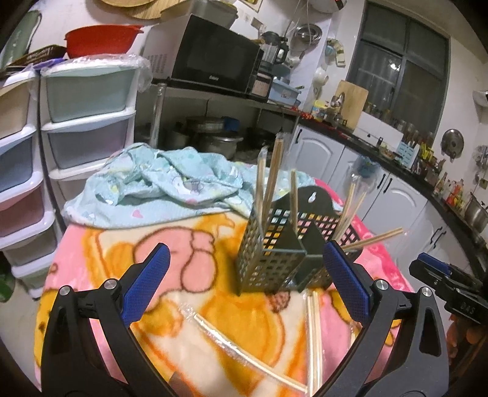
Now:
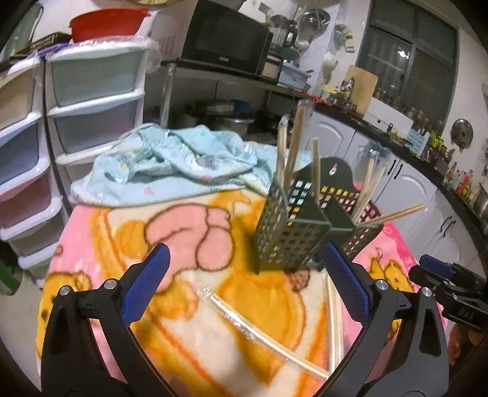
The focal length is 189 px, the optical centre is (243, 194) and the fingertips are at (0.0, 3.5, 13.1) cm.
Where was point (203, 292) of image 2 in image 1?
[187, 312]
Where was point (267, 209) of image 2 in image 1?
[246, 236]
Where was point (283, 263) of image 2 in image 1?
[263, 285]
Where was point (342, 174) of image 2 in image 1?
[322, 201]
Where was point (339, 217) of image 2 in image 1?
[317, 243]
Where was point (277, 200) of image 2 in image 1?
[254, 230]
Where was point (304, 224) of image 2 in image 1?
[280, 253]
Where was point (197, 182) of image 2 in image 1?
[183, 205]
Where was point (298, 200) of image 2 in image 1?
[278, 226]
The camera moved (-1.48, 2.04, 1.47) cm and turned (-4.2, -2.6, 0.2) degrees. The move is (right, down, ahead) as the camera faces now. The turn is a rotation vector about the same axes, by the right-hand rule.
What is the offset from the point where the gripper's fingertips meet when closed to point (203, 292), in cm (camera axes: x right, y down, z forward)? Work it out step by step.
In image 1: (187, 312)
Lens distortion: too large to triangulate
Estimated depth ≈ 20.7 cm
Right of the camera ≈ -5.0 cm
Down from the camera ≈ 12.1 cm
Offset = (right, down, depth) − fingertips = (-5.0, 12.1, 20.7) − (0.0, 3.5, 13.1) = (-5.0, 8.6, 7.6) cm
If I closed now, would that point be between the fingertips? no
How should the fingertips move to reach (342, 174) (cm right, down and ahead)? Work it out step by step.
In image 1: (322, 201)
Lens distortion: too large to triangulate
Estimated depth ≈ 25.3 cm
Right of the camera ≈ 14.8 cm
Down from the camera ≈ -3.0 cm
Offset = (right, down, depth) − fingertips = (14.8, -3.0, 25.3) − (0.0, 3.5, 13.1) = (14.8, -6.5, 12.2) cm
If I closed now, would that point be between the fingertips? no
